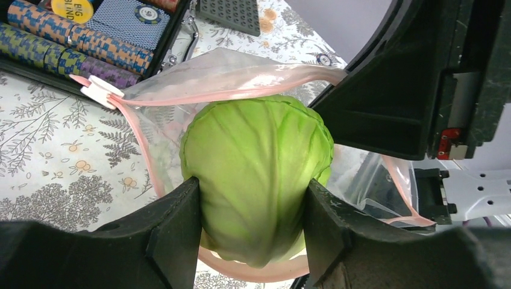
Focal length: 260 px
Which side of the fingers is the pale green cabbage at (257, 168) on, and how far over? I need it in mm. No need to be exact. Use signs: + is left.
-2
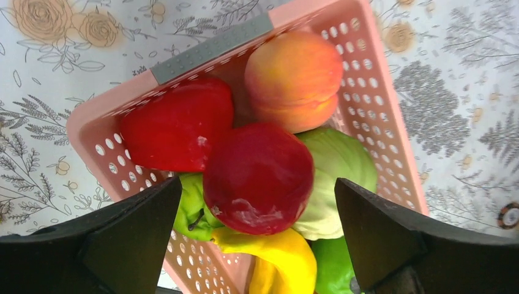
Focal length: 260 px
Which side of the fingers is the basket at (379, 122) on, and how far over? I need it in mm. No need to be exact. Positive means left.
-98
